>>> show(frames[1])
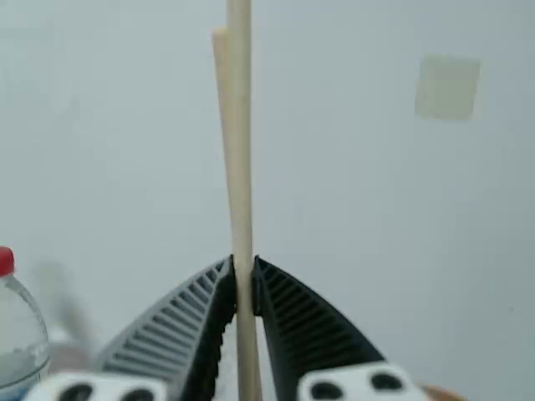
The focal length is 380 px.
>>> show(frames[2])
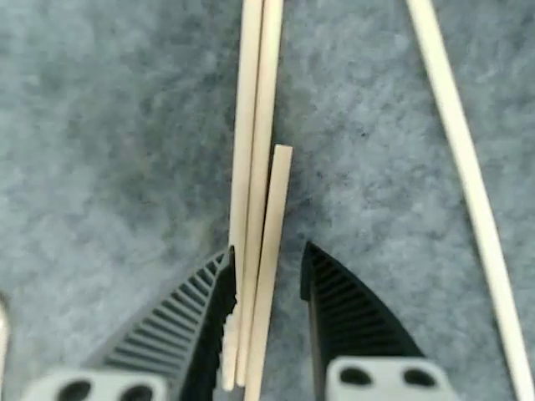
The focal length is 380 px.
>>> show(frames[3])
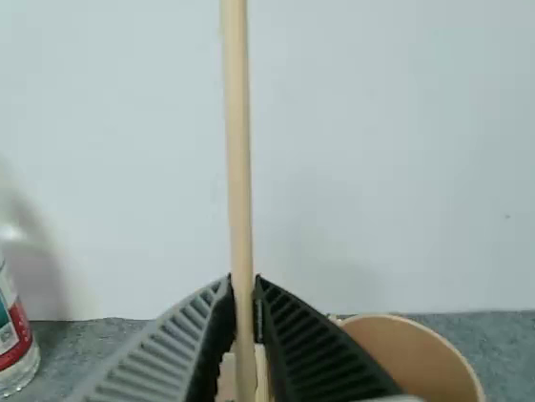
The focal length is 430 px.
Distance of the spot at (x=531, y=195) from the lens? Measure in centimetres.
41.3
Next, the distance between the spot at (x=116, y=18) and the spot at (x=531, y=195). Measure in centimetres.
38.9
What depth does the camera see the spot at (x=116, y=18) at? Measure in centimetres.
29.3
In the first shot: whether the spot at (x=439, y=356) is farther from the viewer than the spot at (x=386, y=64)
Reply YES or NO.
YES
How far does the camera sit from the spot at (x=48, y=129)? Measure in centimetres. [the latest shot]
34.1
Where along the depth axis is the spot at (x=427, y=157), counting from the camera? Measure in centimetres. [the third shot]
38.2
